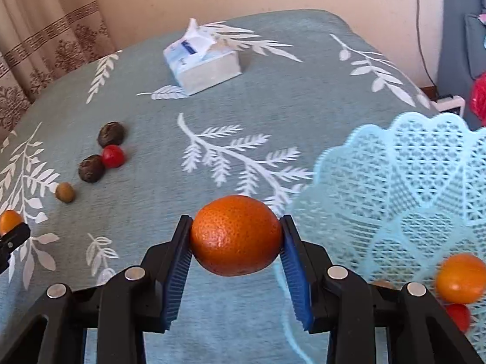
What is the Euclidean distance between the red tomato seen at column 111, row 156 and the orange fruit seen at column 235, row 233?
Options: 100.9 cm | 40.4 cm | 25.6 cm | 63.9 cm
25.6 cm
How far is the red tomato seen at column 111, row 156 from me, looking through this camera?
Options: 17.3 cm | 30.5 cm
30.5 cm
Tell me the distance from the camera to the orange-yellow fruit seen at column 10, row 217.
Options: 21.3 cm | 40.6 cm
21.3 cm
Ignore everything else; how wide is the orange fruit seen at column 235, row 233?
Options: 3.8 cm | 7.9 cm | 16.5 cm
3.8 cm
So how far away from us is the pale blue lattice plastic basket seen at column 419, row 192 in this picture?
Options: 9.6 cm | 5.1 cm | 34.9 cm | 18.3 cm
18.3 cm
